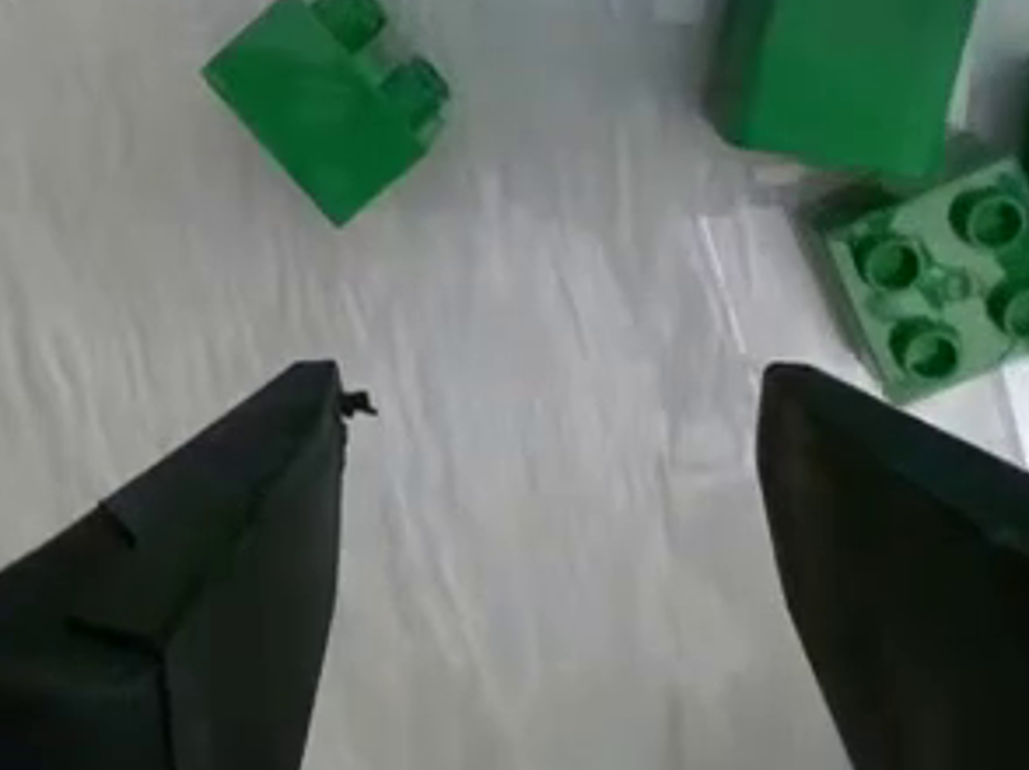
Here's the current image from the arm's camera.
**Question:** Is the width of the small green four-stud brick at (337,99) smaller than 2 in? Reply YES or NO.
**Answer:** YES

**Question:** If we moved the small green four-stud brick at (337,99) instead of the camera, which way sideways would it need to go to be horizontally centred in the photo?
**Answer:** Right

